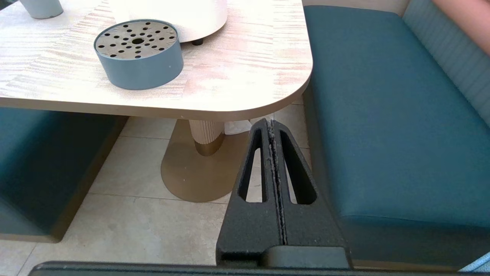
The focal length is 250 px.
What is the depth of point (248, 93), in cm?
36.4
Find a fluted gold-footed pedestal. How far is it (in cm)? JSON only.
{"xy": [203, 158], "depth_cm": 119.2}
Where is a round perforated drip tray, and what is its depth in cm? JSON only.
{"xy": [136, 39], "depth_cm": 37.6}
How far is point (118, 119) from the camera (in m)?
1.236
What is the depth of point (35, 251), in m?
0.917
